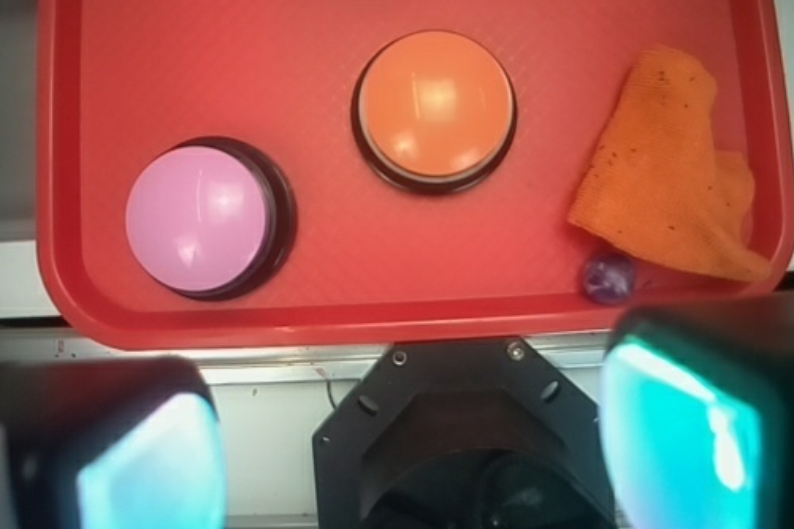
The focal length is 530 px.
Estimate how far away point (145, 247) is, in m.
0.238
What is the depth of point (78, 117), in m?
0.280
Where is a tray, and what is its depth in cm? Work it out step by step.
Position in the image: (435, 252)
Edges: (40, 86), (780, 65)
Span in the image = sqrt((780 - 40)^2 + (86 - 65)^2) = 740 px
Actual span: about 40.3 cm
Depth = focal length * actual span / span in the image = 530 * 40.3 / 740 = 28.9 cm
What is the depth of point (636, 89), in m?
0.276
